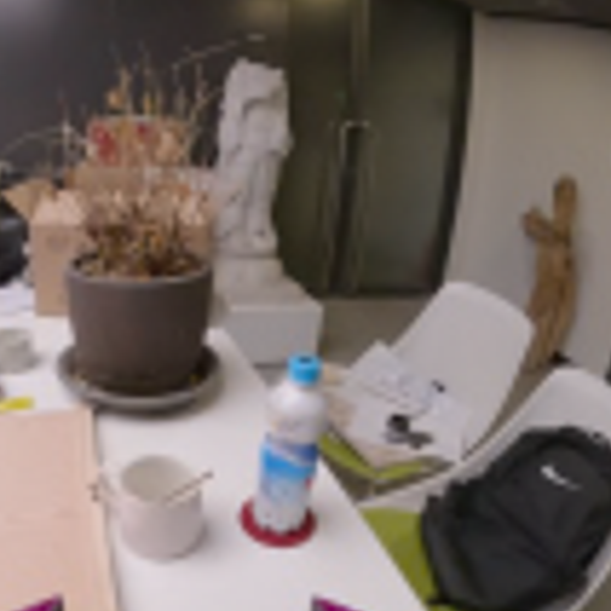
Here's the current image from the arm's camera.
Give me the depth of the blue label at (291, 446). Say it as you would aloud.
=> forty-nine centimetres
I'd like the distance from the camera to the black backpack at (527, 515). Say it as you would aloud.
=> eighty-three centimetres
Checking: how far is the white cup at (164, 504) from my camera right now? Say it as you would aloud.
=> forty-four centimetres
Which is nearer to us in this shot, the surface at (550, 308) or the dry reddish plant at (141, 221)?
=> the dry reddish plant at (141, 221)
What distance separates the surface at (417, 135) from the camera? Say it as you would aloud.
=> three hundred eighty-two centimetres
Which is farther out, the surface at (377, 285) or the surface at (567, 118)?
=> the surface at (377, 285)
